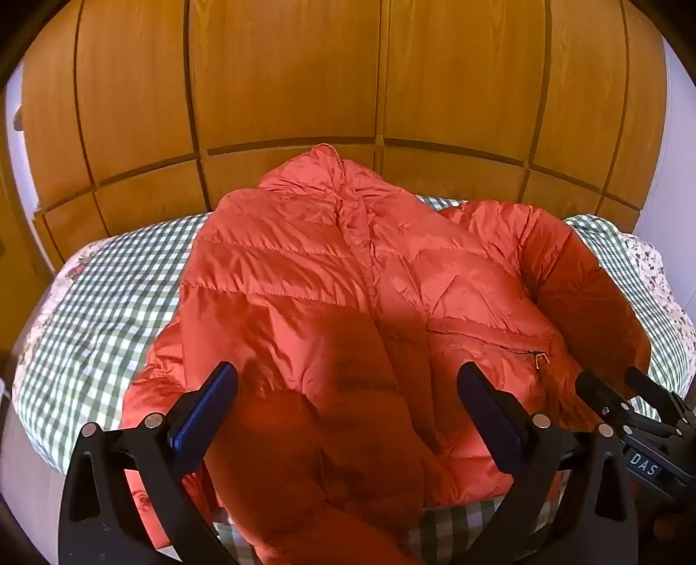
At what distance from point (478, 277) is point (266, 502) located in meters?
0.263

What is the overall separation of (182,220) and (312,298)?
1.514ft

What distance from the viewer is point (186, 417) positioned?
66 millimetres

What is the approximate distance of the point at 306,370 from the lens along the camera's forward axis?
14.6 cm

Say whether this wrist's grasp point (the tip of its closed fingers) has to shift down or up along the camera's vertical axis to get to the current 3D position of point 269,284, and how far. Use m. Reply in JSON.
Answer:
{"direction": "up", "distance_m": 0.040}

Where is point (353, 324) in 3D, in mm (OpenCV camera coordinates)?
(2, 22, 180)

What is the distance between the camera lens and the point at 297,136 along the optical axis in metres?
0.443

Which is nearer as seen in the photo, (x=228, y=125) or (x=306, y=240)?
(x=306, y=240)

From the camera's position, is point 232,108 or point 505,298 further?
point 232,108

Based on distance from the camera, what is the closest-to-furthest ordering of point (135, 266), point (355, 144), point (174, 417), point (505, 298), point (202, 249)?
1. point (174, 417)
2. point (202, 249)
3. point (505, 298)
4. point (135, 266)
5. point (355, 144)

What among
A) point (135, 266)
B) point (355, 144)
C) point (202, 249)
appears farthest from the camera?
point (355, 144)

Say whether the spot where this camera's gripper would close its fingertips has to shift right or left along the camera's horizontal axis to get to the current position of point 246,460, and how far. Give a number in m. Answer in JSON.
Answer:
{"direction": "left", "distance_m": 0.046}

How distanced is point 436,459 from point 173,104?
0.666 m

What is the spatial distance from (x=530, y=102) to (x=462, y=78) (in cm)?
16.2

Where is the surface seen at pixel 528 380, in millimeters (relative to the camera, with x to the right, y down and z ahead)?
(139, 70, 169)

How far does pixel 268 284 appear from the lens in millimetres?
176

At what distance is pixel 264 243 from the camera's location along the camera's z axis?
21.1 centimetres

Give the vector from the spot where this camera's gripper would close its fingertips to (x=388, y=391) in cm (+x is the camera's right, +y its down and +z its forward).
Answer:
(2.3, 2.5, 2.2)

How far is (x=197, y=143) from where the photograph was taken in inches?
16.76

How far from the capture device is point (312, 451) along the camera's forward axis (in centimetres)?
11.4

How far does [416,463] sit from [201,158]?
1.981 feet

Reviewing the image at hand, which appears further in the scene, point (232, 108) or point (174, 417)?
point (232, 108)

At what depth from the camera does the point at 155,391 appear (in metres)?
0.134

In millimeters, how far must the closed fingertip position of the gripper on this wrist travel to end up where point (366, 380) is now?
30

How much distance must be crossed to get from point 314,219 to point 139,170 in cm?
51.8

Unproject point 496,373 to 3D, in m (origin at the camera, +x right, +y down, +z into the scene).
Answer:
(0.113, 0.063, 0.180)

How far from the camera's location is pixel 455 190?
0.523 m
